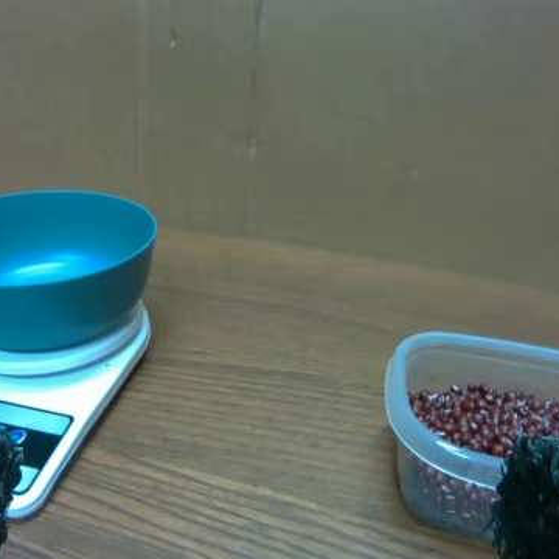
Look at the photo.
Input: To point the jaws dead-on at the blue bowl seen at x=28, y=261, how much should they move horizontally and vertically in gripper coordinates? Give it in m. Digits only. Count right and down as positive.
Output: [-0.203, 0.095]
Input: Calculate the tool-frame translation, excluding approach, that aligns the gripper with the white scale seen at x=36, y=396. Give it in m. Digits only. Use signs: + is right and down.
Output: [-0.149, 0.135]
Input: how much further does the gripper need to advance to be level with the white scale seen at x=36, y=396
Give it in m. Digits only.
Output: 0.192
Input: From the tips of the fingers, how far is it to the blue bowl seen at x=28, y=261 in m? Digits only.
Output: 0.392
